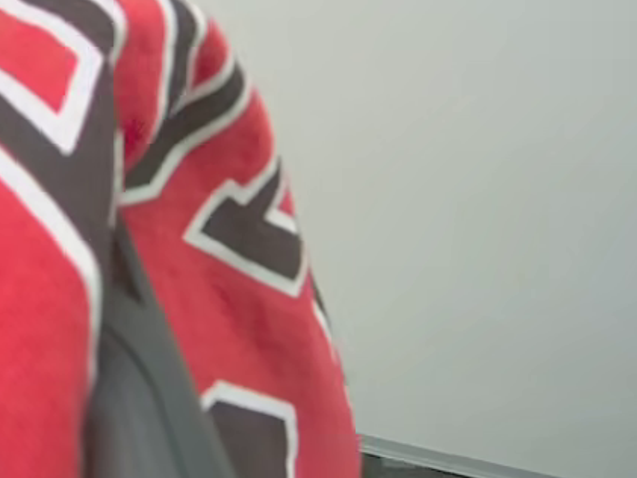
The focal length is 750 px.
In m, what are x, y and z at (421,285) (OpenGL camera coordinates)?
(0.077, -0.036, -0.674)

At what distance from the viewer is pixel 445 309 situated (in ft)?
2.237

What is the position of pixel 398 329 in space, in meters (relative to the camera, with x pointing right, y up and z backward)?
(0.061, -0.075, -0.698)

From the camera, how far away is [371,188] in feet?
2.086

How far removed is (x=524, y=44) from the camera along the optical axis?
1.865ft

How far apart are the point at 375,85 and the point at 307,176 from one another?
9.2 cm

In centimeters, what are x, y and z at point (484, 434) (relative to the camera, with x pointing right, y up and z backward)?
(13.3, -16.6, -73.9)

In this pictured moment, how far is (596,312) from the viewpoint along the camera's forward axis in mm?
667

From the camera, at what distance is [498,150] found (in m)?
0.609

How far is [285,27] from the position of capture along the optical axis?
57.6cm

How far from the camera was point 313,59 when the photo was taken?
1.927 ft

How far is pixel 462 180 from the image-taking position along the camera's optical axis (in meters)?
0.624

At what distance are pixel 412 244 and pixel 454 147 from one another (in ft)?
0.292

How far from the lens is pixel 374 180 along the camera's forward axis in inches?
24.87
